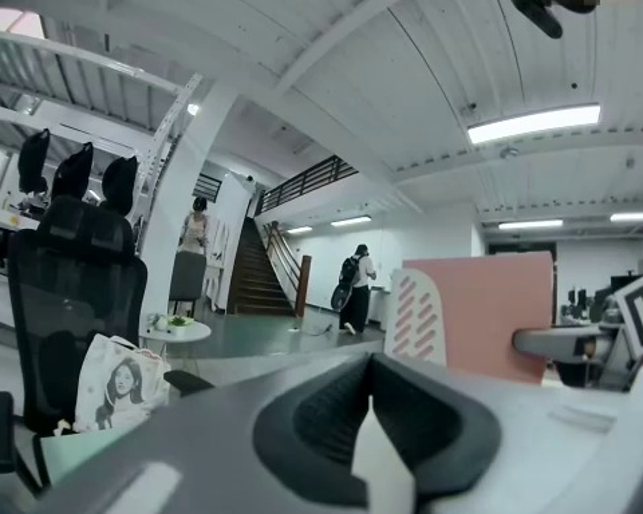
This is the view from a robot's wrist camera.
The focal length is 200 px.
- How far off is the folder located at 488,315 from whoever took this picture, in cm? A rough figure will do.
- 19 cm.
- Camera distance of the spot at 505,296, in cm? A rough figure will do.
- 18 cm.
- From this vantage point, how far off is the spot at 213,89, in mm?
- 1366 mm.
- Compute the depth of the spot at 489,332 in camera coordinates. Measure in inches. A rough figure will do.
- 7 in.
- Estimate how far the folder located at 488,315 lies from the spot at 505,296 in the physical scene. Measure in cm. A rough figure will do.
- 3 cm.
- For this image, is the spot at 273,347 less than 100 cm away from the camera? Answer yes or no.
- No.
